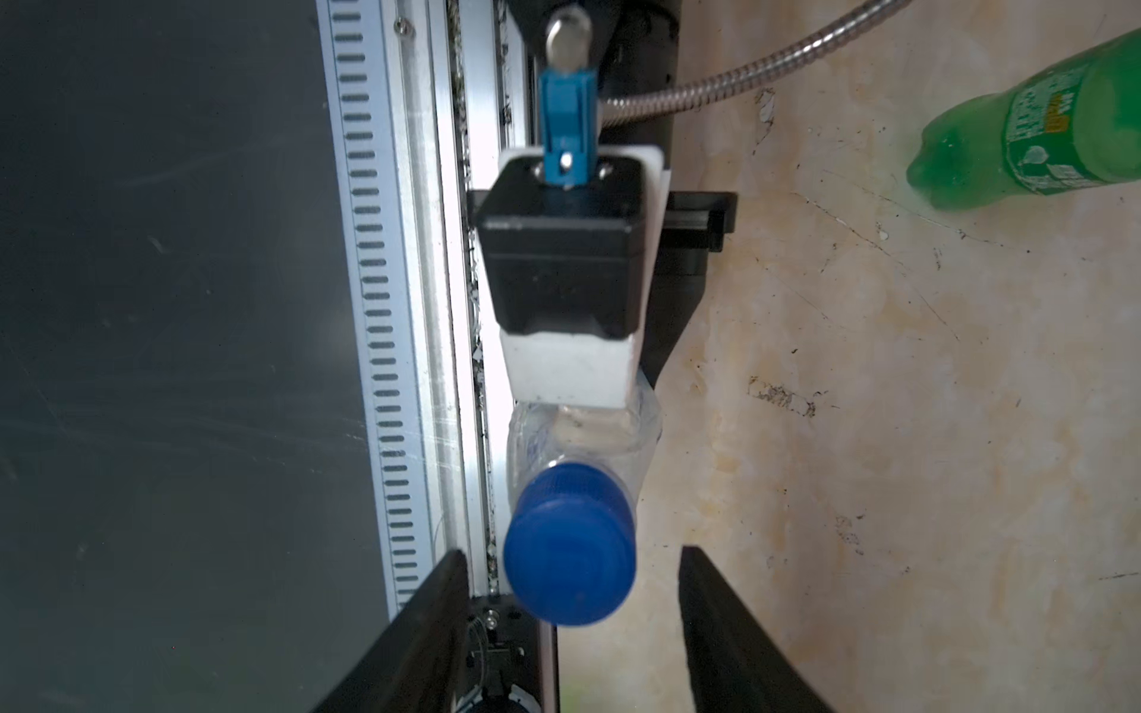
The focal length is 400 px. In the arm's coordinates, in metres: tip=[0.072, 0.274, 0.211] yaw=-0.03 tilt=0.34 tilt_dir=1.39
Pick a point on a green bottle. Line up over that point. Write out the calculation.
Green bottle: at (976, 159)
Where the gripper would land: (577, 578)
Offset right in the picture ≈ 0.238 m
Offset up in the picture ≈ 0.136 m
Picture right, in the arm's axes = (cos(yaw), sin(yaw)) = (cos(-0.03), sin(-0.03)) = (1.000, -0.030)
Picture up, in the arm's axes = (-sin(yaw), cos(yaw)) = (0.030, 1.000)
Move = offset right * picture right + offset up * picture up = 0.238 * (1.000, -0.030) + 0.136 * (0.030, 1.000) = (0.242, 0.129) m
New position = tip + move = (0.072, 0.274) + (0.242, 0.129) = (0.314, 0.403) m
Distance to move = sqrt(0.242^2 + 0.129^2) = 0.274 m
Already lined up (within 0.02 m)? 0.274 >= 0.02, so no
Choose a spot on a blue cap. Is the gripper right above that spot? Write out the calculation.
Blue cap: at (568, 548)
Where the gripper would land: (577, 578)
Offset right in the picture ≈ -0.002 m
Offset up in the picture ≈ 0.008 m
Picture right, in the arm's axes = (cos(yaw), sin(yaw)) = (cos(-0.03), sin(-0.03)) = (1.000, -0.030)
Picture up, in the arm's axes = (-sin(yaw), cos(yaw)) = (0.030, 1.000)
Move = offset right * picture right + offset up * picture up = -0.002 * (1.000, -0.030) + 0.008 * (0.030, 1.000) = (-0.002, 0.008) m
New position = tip + move = (0.072, 0.274) + (-0.002, 0.008) = (0.070, 0.282) m
Distance to move = sqrt((-0.002)^2 + 0.008^2) = 0.008 m
Lined up (within 0.02 m)? 0.008 < 0.02, so yes
